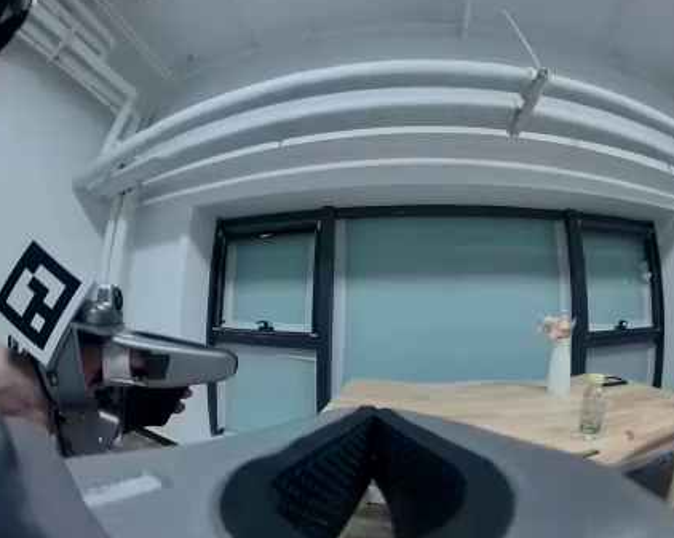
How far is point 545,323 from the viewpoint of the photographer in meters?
0.78

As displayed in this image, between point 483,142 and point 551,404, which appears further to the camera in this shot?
point 483,142

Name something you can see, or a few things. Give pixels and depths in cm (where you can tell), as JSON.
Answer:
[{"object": "vase", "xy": [555, 359], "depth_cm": 72.2}, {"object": "clear bottle", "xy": [591, 411]}, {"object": "long wooden table", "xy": [494, 407], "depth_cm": 65.7}]

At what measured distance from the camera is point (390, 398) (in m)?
0.86

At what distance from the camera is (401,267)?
158.5 centimetres

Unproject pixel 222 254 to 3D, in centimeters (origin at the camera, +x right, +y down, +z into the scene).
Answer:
(-93.4, -12.6, 191.7)

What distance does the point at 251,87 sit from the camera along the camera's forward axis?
97.5cm

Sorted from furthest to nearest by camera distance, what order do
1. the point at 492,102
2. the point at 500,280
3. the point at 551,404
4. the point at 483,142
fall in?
the point at 500,280
the point at 483,142
the point at 492,102
the point at 551,404

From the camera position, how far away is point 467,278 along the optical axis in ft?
4.78

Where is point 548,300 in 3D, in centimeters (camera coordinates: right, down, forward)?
(144.2, 19.4, 127.5)

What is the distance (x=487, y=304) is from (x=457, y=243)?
0.46 meters

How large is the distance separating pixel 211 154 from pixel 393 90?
1.12 m

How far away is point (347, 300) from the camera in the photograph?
163.0 centimetres

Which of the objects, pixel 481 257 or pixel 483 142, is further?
pixel 481 257

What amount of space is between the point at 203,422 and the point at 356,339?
1385 mm

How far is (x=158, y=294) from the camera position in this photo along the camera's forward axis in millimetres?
1623

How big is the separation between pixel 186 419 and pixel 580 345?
2.84 meters

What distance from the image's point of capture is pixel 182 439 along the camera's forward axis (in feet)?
4.69
